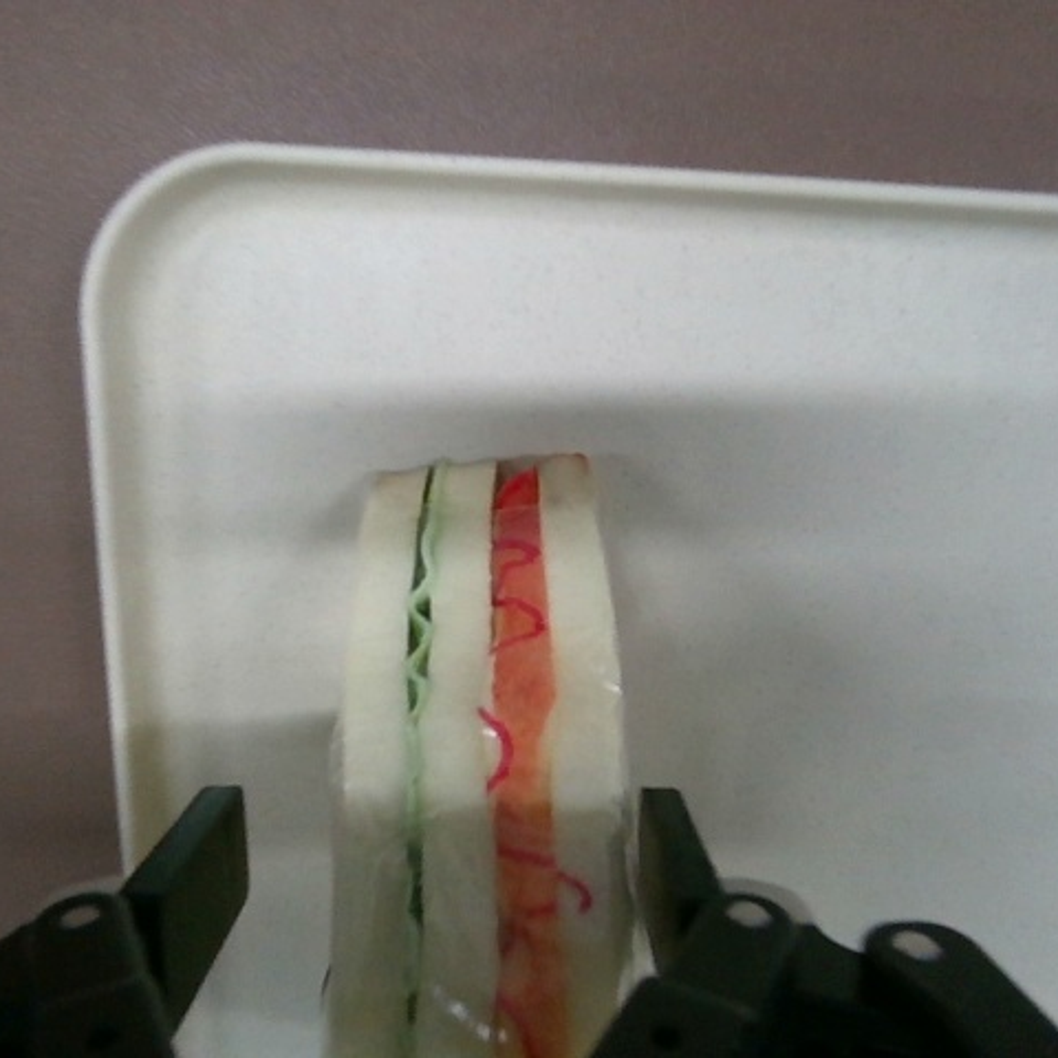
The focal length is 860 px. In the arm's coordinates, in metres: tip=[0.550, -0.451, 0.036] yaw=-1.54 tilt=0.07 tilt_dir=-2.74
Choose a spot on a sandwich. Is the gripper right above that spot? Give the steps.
Sandwich: at (486, 752)
Going straight down, the gripper lands at: (447, 814)
Offset right in the image ≈ 0.008 m
Offset up in the image ≈ 0.020 m
Image right, in the arm's axes = (cos(yaw), sin(yaw)) = (cos(-1.54), sin(-1.54)) = (0.031, -1.000)
Image up, in the arm's axes = (-sin(yaw), cos(yaw)) = (1.000, 0.031)
Move = offset right * image right + offset up * image up = 0.008 * (0.031, -1.000) + 0.020 * (1.000, 0.031) = (0.020, -0.007) m
Target = tip + move = (0.550, -0.451) + (0.020, -0.007) = (0.570, -0.458) m
Length of the move = sqrt(0.020^2 + (-0.007)^2) = 0.021 m
Lined up (within 0.02 m)? 0.021 >= 0.02, so no
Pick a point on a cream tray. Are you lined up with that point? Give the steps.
Cream tray: at (900, 397)
Going straight down, the gripper lands at: (447, 814)
Offset right in the image ≈ 0.098 m
Offset up in the image ≈ 0.076 m
Image right, in the arm's axes = (cos(yaw), sin(yaw)) = (cos(-1.54), sin(-1.54)) = (0.031, -1.000)
Image up, in the arm's axes = (-sin(yaw), cos(yaw)) = (1.000, 0.031)
Move = offset right * image right + offset up * image up = 0.098 * (0.031, -1.000) + 0.076 * (1.000, 0.031) = (0.079, -0.096) m
Target = tip + move = (0.550, -0.451) + (0.079, -0.096) = (0.629, -0.547) m
Length of the move = sqrt(0.079^2 + (-0.096)^2) = 0.124 m
Lined up (within 0.02 m)? 0.124 >= 0.02, so no
